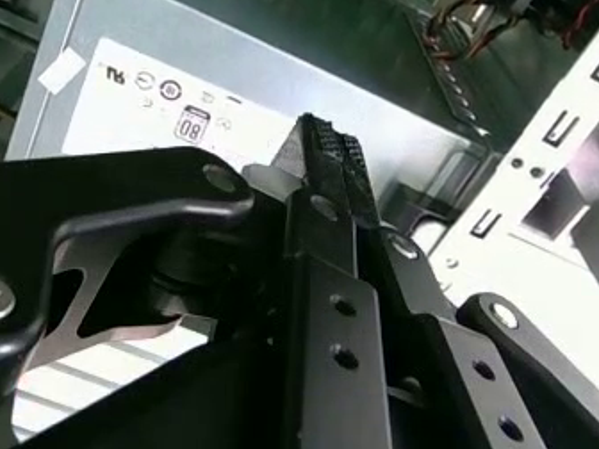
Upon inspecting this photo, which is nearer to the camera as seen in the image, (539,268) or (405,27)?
(405,27)

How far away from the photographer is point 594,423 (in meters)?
0.099

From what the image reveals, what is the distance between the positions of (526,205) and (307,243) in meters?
0.131

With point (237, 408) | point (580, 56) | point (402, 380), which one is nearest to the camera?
point (237, 408)

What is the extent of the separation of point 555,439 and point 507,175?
0.411 feet

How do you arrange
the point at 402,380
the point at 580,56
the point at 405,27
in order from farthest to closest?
1. the point at 405,27
2. the point at 580,56
3. the point at 402,380

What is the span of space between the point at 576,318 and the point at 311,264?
0.418 meters

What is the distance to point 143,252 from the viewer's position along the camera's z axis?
108mm

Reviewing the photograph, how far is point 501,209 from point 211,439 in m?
0.167

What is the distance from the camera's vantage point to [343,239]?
0.384ft

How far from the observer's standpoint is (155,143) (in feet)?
0.735

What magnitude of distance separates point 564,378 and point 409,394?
0.027 m

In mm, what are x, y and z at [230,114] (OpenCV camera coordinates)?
(-21, -34, 219)

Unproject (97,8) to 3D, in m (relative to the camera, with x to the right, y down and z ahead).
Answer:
(-0.059, -0.063, 0.200)

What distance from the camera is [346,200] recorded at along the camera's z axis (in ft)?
0.450

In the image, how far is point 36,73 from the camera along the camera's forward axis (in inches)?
8.30

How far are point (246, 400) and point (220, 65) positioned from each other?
5.76 inches

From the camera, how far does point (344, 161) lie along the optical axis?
0.501 feet

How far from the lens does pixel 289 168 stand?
15.0cm

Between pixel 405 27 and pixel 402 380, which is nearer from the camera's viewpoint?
pixel 402 380

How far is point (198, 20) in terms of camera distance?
203 millimetres

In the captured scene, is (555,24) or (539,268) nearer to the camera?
(555,24)

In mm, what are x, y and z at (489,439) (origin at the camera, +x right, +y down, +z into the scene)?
(21, 24, 81)
